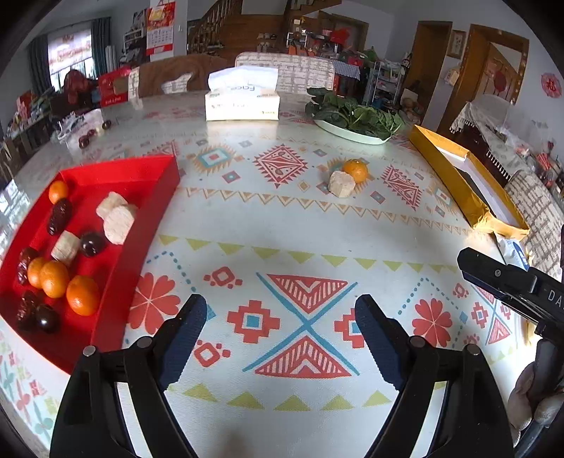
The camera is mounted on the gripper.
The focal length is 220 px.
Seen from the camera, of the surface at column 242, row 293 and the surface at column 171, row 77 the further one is the surface at column 171, row 77.
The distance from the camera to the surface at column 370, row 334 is 87mm.
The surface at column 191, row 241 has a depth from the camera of 185mm.
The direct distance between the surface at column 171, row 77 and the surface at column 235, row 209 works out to 865mm.
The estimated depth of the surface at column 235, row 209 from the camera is 216mm.
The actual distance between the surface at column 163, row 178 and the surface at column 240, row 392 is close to 202mm.
